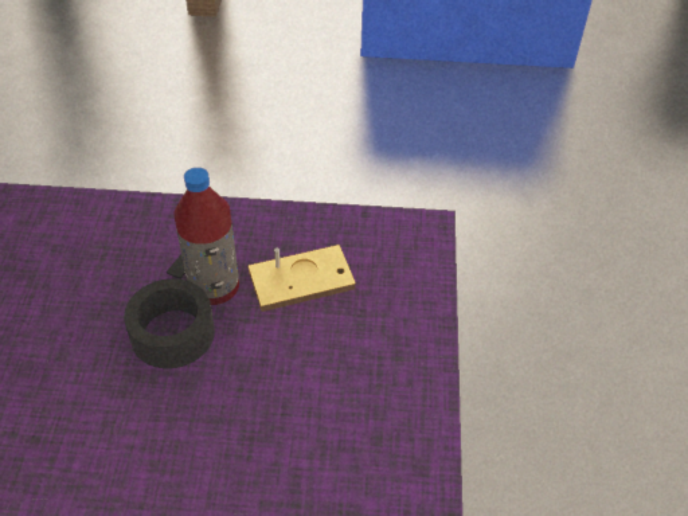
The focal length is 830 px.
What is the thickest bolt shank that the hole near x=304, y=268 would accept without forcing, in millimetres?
Roughly 37 mm
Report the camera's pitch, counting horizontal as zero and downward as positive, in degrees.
Roughly 49°
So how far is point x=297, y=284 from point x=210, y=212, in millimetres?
Roughly 182 mm
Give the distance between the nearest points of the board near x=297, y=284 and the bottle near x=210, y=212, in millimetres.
Roughly 16 mm
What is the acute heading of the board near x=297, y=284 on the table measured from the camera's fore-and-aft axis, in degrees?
Roughly 71°
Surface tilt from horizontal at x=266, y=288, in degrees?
Roughly 0°
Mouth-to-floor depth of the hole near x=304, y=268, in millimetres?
Roughly 5 mm
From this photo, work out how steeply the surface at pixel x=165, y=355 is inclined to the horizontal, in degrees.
Roughly 90°
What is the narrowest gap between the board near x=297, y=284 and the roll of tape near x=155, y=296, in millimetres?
Roughly 65 mm
